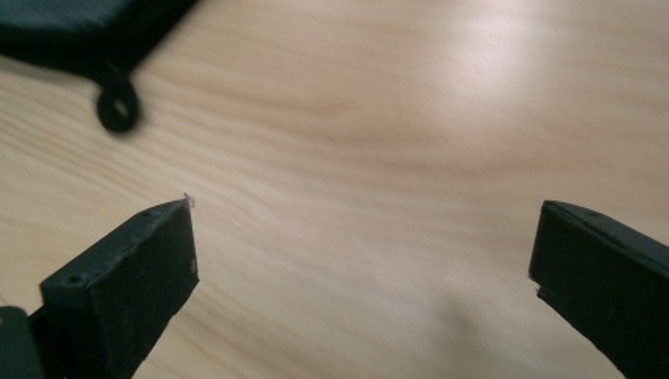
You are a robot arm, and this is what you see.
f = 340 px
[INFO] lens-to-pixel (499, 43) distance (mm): 195
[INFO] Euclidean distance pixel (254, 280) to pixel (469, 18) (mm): 195
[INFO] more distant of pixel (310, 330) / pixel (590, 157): pixel (590, 157)
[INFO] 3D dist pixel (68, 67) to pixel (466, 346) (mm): 252
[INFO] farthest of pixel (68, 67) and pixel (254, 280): pixel (68, 67)
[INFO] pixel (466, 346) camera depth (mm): 117
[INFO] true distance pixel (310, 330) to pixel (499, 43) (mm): 184
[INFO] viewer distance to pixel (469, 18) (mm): 208
